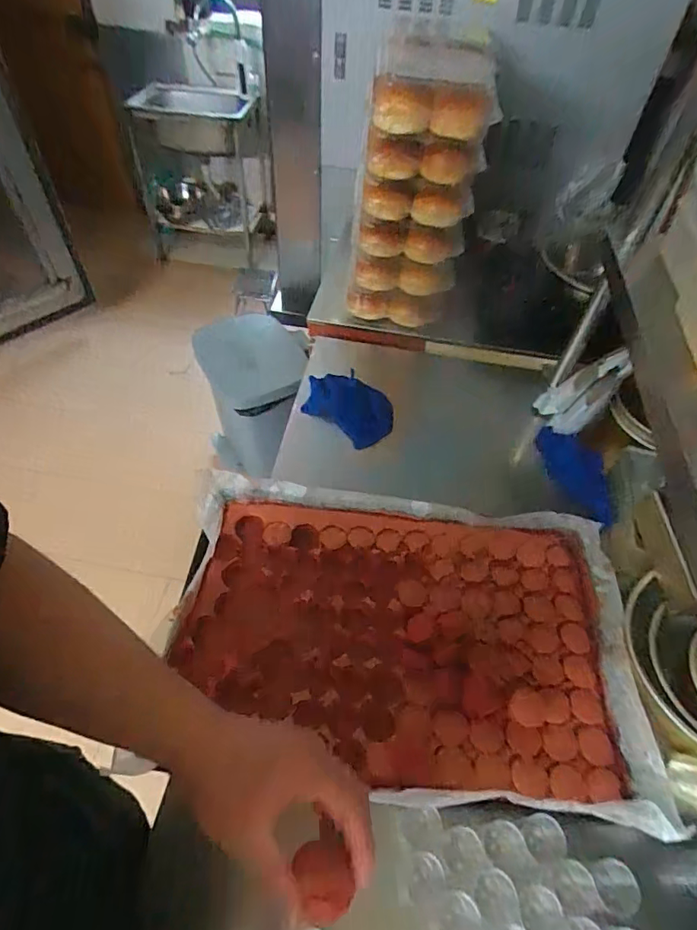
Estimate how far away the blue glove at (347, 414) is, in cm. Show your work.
Opposite edges: (309, 377), (390, 433)
Real size ≈ 19.8 cm
Size in the image = √((390 - 309)² + (433 - 377)²) = 98 px
Focal length ≈ 500 px
Distance = focal length · real size / size in the image = 500 · 19.8 / 98 = 101.0 cm
